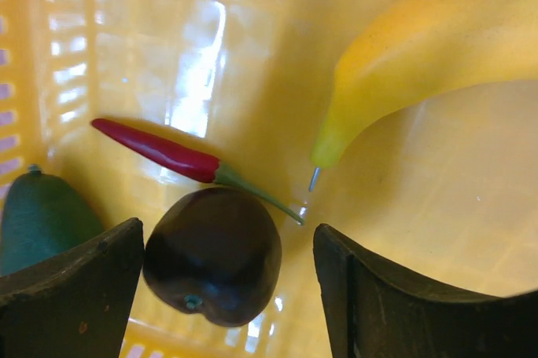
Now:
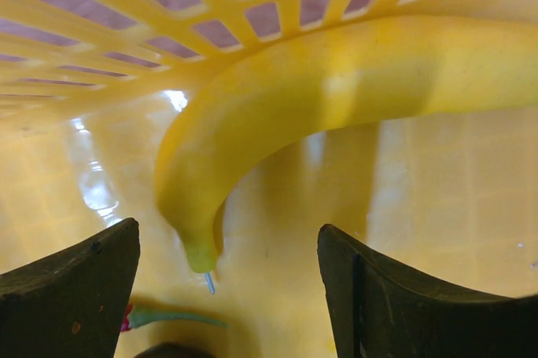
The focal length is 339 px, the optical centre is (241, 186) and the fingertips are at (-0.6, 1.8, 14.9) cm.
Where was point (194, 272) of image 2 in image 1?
[310, 161]
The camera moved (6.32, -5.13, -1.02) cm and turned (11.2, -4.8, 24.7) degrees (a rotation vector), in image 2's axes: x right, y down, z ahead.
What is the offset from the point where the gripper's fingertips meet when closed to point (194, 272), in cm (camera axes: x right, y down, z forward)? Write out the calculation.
Match in image 1: (310, 161)
Lens distortion: small
With the camera's turn undone = (310, 161) rotated by (-11.2, 4.8, -24.7) degrees = (336, 192)
Parallax in x = 336 - 194 = 142 px
Pixels from centre = 336 - 241 = 95 px
Depth = (focal length · move right - pixels from centre · move ahead) / parallax = (339 · 6.32 - 95 · (-1.02)) / 142 = (2142.48 - (-96.9)) / 142 = 2239.38 / 142 = 15.8 cm
Right of the camera = (x - centre x) · depth / focal length = (194 - 241) · 15.8 / 339 = -2.2 cm
Down from the camera = (y - centre y) · depth / focal length = (272 - 186) · 15.8 / 339 = 4.0 cm
From the fingertips = (right, down, depth) - fingertips = (-2.2, 4.0, 15.8) - (-0.6, 1.8, 14.9) = (-1.6, 2.2, 0.9) cm
Would closing now pinch that exact spot? no
